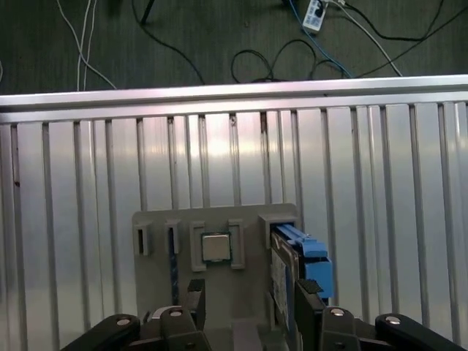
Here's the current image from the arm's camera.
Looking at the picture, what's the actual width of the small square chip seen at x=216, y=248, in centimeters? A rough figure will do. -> Best guess: 3 cm.
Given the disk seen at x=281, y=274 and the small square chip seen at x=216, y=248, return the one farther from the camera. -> That would be the small square chip.
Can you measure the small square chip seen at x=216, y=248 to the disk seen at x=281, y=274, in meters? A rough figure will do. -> roughly 0.10 m
